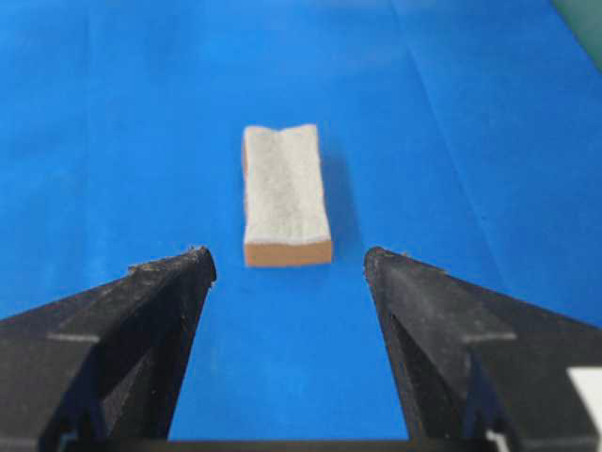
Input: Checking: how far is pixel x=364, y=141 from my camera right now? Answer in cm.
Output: 47.8 centimetres
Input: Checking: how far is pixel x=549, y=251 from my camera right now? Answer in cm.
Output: 41.7 centimetres
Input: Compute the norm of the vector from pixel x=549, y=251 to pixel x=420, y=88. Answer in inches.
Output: 7.2 inches
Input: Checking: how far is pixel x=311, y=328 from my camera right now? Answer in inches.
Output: 14.9 inches
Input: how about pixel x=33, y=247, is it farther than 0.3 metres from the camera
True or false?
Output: True
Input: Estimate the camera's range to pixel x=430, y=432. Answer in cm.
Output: 11.9 centimetres
